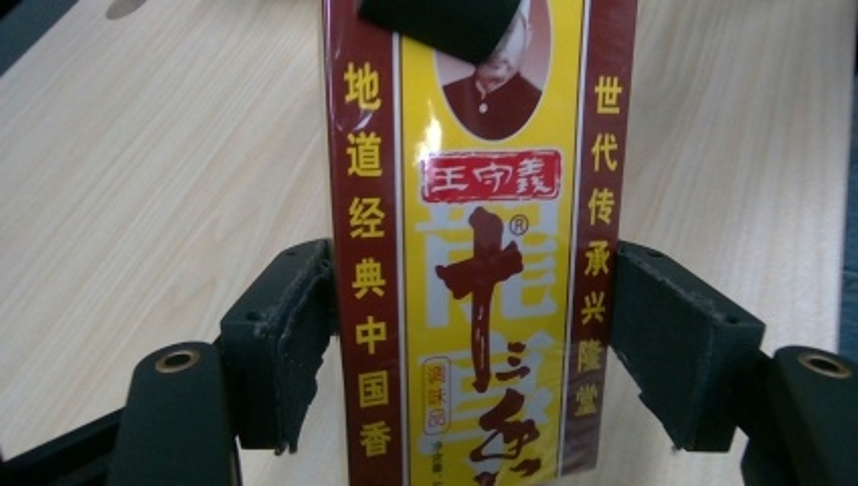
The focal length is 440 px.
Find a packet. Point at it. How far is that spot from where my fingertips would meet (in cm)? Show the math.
Where the fingertips would meet: at (466, 272), depth ≈ 11.4 cm
Packet: at (478, 150), depth ≈ 7.7 cm
Forward = object depth - fingertip depth = 7.7 - 11.4 = -3.7 cm
Right of the fingertips ≈ -0.1 cm
Down from the fingertips ≈ -2.4 cm
Distance = sqrt(forward^2 + right^2 + down^2) = sqrt((-3.7)^2 + (-0.1)^2 + (-2.4)^2) = 4.4 cm
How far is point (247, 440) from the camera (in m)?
0.067
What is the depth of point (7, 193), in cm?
29.8
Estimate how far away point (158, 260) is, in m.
0.229
